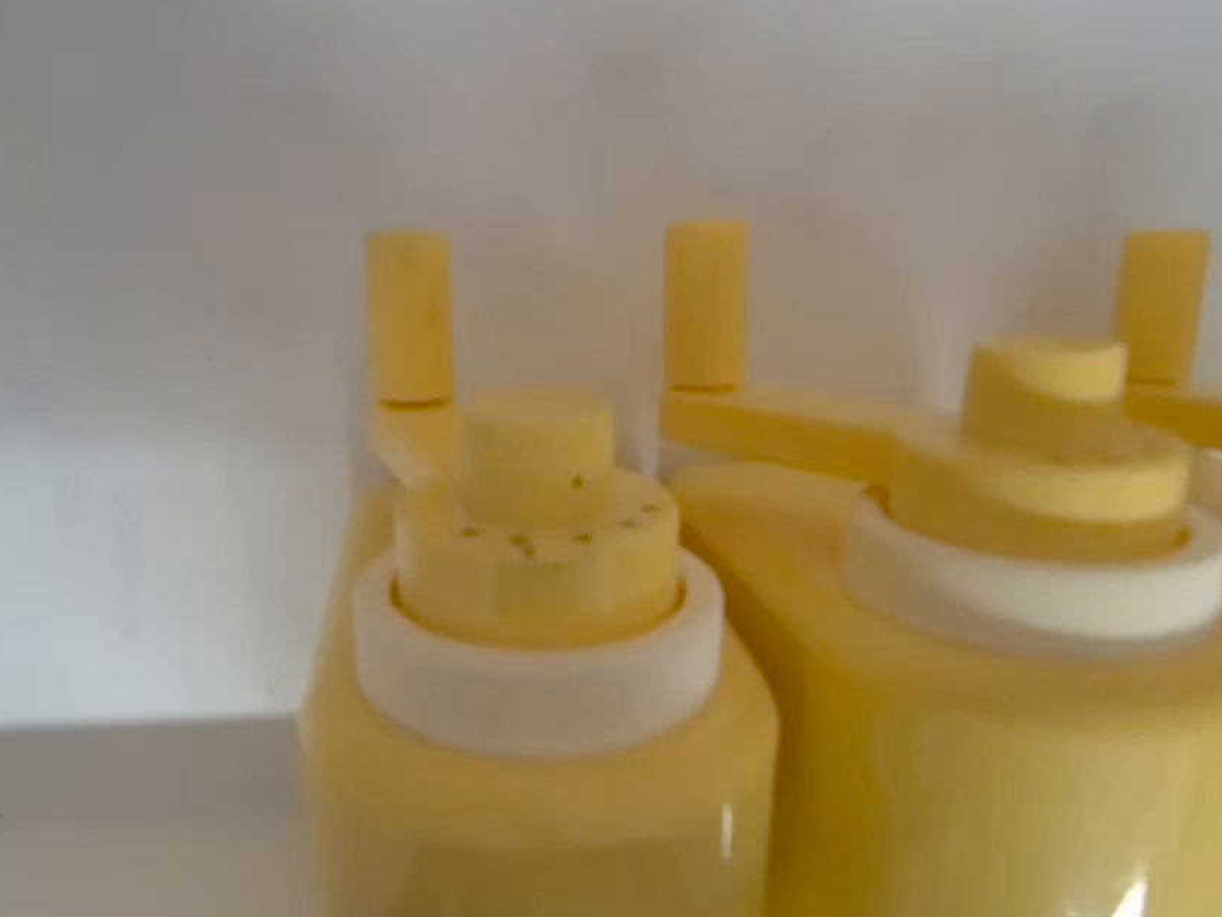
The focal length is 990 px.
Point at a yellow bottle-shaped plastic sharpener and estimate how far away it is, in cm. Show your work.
Position in the image: (533, 709)
Edge pixels: (307, 779), (766, 815)
Apparent size = √((766 − 307)² + (815 − 779)²) = 460 px
Physical size ≈ 4.0 cm
Distance = focal length × physical size / apparent size = 990 × 4.0 / 460 = 8.6 cm
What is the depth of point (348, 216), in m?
0.143
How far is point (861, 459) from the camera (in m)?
0.108
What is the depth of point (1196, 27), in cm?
15.0
